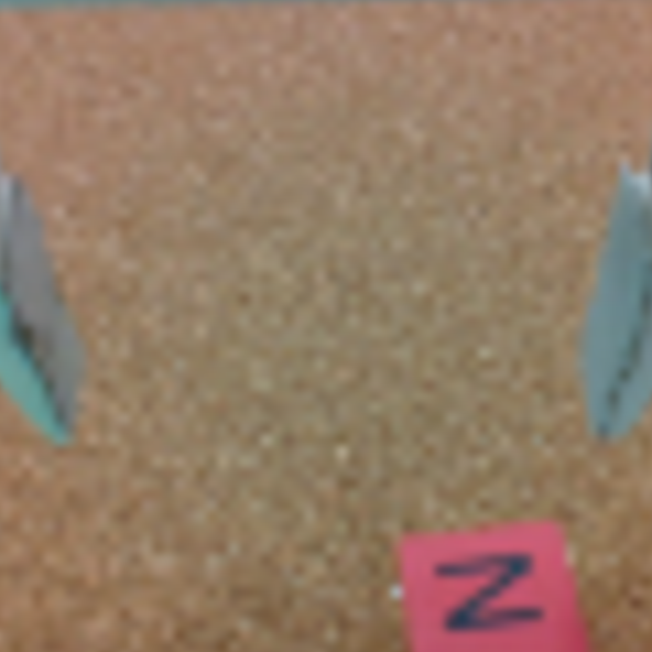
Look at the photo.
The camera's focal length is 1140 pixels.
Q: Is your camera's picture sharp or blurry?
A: It's blurry and low in detail.
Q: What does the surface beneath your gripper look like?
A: Speckled brown, like cork
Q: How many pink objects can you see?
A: I can see one pink object, near the bottom of the view.
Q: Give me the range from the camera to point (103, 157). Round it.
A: ~40 centimetres
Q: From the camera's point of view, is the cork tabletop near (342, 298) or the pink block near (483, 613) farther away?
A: the cork tabletop
